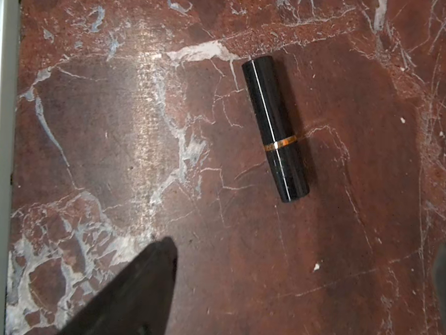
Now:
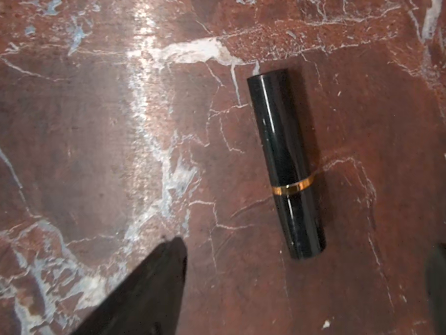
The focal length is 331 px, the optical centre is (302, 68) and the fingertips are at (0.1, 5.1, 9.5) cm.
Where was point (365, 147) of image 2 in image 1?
[337, 116]
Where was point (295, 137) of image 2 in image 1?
[280, 107]
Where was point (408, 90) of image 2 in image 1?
[367, 70]
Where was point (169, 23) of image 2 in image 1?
[182, 32]
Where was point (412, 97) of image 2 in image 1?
[371, 75]
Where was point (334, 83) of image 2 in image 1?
[309, 69]
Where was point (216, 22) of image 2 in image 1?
[217, 29]
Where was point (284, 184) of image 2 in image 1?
[273, 142]
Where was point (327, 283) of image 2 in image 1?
[315, 230]
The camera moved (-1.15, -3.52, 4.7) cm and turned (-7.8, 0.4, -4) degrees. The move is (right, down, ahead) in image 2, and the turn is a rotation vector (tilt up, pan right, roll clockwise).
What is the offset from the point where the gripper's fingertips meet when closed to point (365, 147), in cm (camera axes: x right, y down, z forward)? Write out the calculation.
Same point in image 1: (337, 116)
Lens distortion: small
Without the rotation = (337, 116) rotated by (7.8, -0.4, 4) degrees = (332, 73)
Disparity in y = 73 - 147 = -74 px
Pixels from centre = 73 - 68 = 5 px
Depth = (focal length * move down - pixels from centre * move ahead) / disparity = (331 * (-3.52) - 5 * 4.7) / (-74) = (-1165.12 - 23.5) / (-74) = -1188.62 / (-74) = 16.1 cm
Right of the camera ≈ 3.1 cm
Down from the camera ≈ 3.6 cm
Offset = (right, down, depth) - fingertips = (3.1, 3.6, 16.1) - (0.1, 5.1, 9.5) = (3.0, -1.5, 6.6) cm
Is that point where the fingertips would close? no
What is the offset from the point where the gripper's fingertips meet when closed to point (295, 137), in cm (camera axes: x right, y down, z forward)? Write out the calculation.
Same point in image 1: (280, 107)
Lens distortion: small
Without the rotation = (280, 107) rotated by (7.8, -0.4, 4) degrees = (277, 60)
Disparity in y = 60 - 137 = -77 px
Pixels from centre = 60 - 68 = -8 px
Depth = (focal length * move down - pixels from centre * move ahead) / disparity = (331 * (-3.52) - (-8) * 4.7) / (-77) = (-1165.12 - (-37.6)) / (-77) = -1127.52 / (-77) = 14.6 cm
Right of the camera ≈ -0.3 cm
Down from the camera ≈ 2.9 cm
Offset = (right, down, depth) - fingertips = (-0.3, 2.9, 14.6) - (0.1, 5.1, 9.5) = (-0.4, -2.2, 5.1) cm
Is that point where the fingertips would close? no
